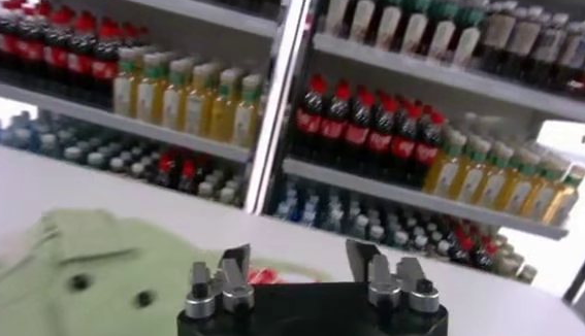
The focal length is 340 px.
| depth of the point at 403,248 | 1056 millimetres |
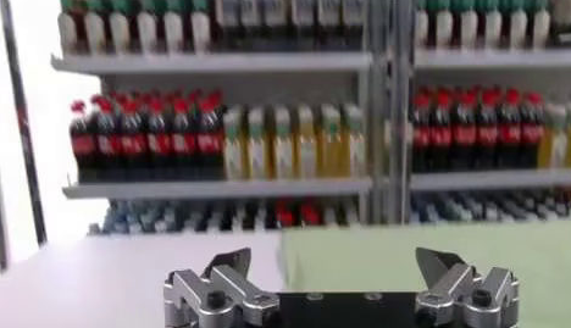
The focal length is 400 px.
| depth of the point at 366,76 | 1410 millimetres |
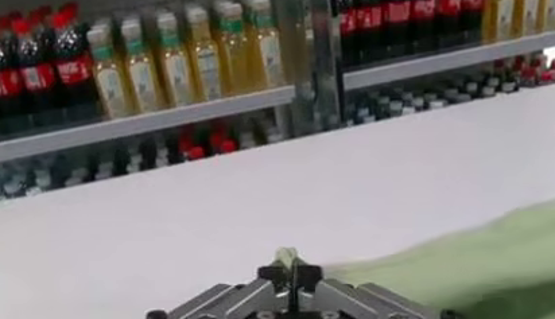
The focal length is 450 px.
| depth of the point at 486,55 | 1147 millimetres |
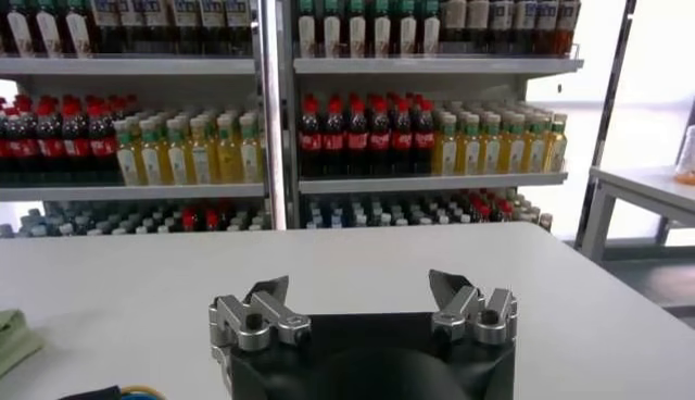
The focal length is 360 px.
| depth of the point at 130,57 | 1004 millimetres |
